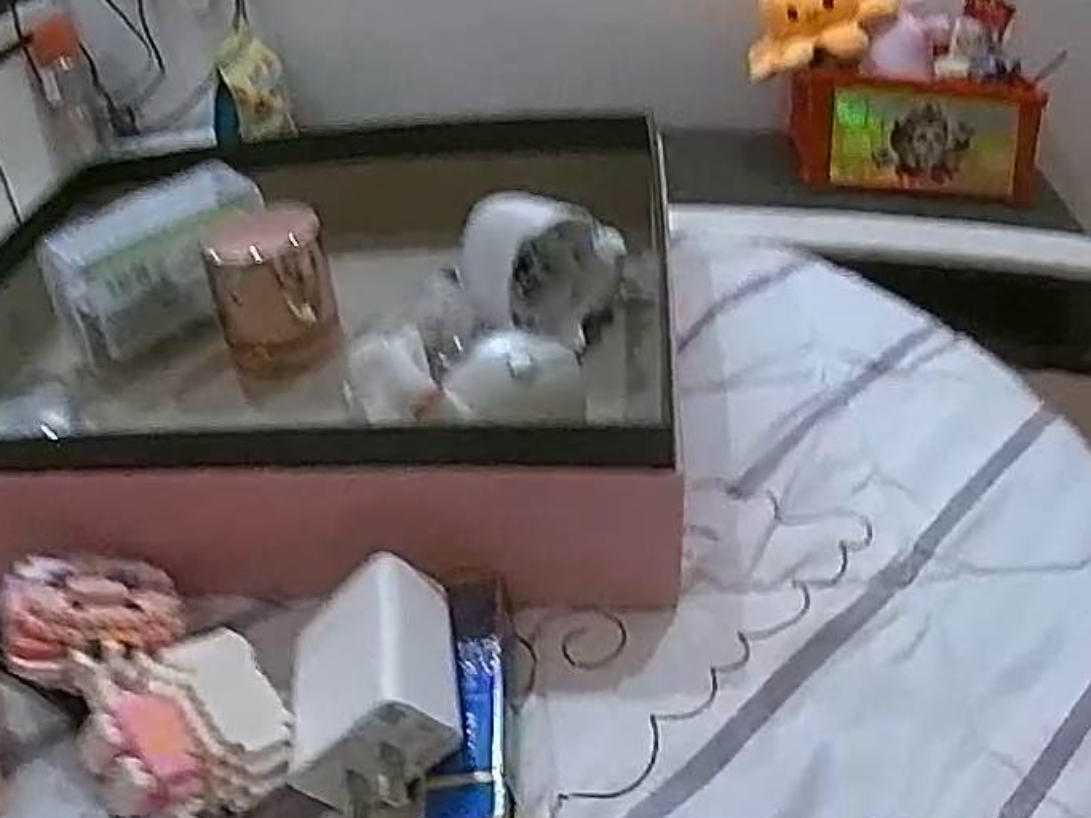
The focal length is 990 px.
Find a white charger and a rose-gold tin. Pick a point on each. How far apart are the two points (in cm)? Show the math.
White charger: pixel (382, 692), depth ≈ 21.1 cm
Rose-gold tin: pixel (273, 293), depth ≈ 34.6 cm
Difference in the image plane ≈ 13.2 cm
Depth difference = 34.6 - 21.1 = 13.5 cm
Total distance = √(difference in the image plane² + depth difference²) = √(13.2² + 13.5²) = 18.9 cm
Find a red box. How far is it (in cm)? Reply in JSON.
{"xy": [917, 133], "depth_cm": 102.6}
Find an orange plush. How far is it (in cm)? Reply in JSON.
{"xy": [813, 13], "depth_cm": 99.7}
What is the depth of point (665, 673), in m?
0.24
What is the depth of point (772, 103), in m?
1.24
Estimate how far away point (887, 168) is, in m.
1.07
